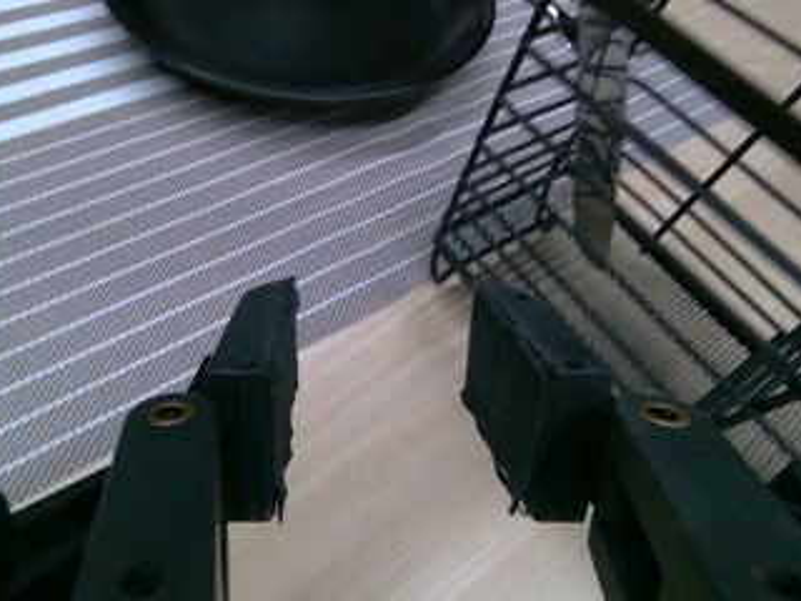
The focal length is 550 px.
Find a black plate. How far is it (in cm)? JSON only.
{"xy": [291, 51], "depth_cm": 28.1}
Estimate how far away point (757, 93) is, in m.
0.10
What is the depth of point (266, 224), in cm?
23.3
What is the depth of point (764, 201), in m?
0.29
